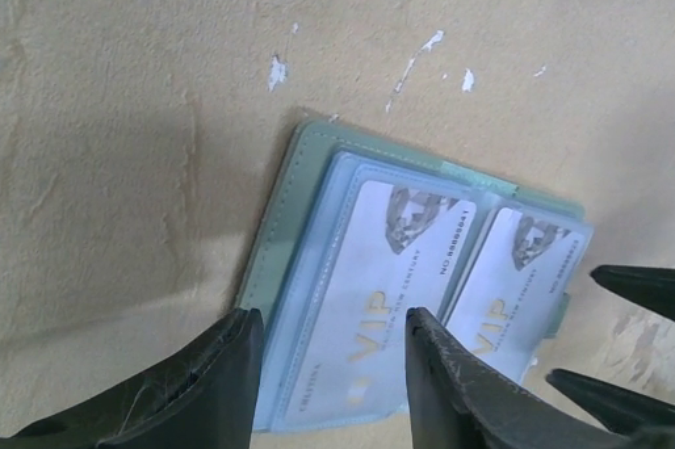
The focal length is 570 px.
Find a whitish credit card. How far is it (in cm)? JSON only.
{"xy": [409, 225], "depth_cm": 18.5}
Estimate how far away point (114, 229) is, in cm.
13.9
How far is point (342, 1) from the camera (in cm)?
15.1
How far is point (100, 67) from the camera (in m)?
0.124
